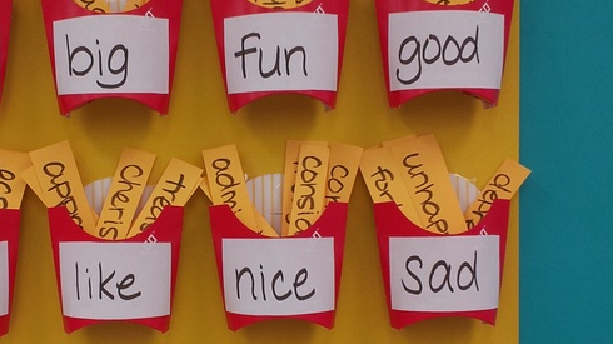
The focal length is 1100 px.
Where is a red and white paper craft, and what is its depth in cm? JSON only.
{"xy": [443, 41], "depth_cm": 95.7}
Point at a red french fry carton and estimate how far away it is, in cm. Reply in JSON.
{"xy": [113, 49], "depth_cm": 95.5}
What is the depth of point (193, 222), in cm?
102.9
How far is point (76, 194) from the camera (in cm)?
100.5
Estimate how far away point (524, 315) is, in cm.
104.0
